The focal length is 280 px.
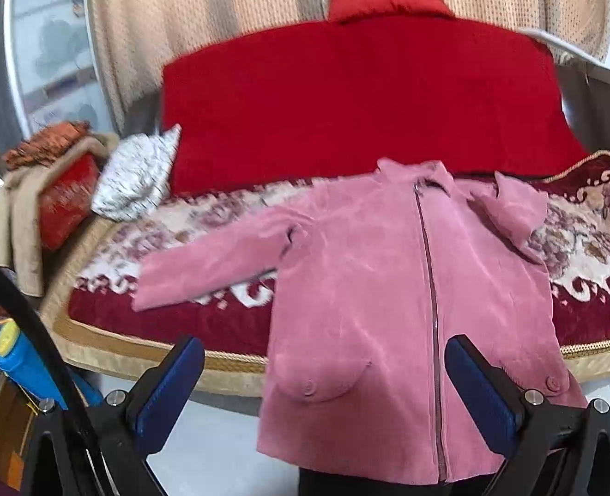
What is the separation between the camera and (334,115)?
0.728 meters

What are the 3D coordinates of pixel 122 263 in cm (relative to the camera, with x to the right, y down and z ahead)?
(-41.8, 3.2, 54.5)

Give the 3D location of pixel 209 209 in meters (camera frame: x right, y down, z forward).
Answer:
(-0.237, -0.095, 0.663)

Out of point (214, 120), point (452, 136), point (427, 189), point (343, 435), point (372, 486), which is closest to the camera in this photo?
point (372, 486)

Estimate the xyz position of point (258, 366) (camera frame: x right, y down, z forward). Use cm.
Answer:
(-6.5, 16.1, 35.7)

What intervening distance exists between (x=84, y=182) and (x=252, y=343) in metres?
0.775

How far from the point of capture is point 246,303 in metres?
0.395

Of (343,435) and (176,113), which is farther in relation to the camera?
(176,113)

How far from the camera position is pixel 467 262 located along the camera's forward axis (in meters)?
0.341

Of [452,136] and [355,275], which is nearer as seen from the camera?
[355,275]

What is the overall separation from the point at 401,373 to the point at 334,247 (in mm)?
224

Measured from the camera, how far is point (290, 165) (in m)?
0.765

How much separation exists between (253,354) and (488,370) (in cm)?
33.5

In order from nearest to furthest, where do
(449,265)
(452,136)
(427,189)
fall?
1. (449,265)
2. (427,189)
3. (452,136)

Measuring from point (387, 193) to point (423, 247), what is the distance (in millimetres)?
179

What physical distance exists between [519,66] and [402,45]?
395mm

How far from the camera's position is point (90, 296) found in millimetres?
489

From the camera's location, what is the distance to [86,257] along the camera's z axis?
621 millimetres

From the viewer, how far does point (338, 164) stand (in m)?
0.733

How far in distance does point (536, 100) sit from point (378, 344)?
0.884m

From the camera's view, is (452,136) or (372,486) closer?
(372,486)

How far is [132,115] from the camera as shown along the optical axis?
3.399 ft

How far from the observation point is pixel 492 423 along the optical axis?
0.059m
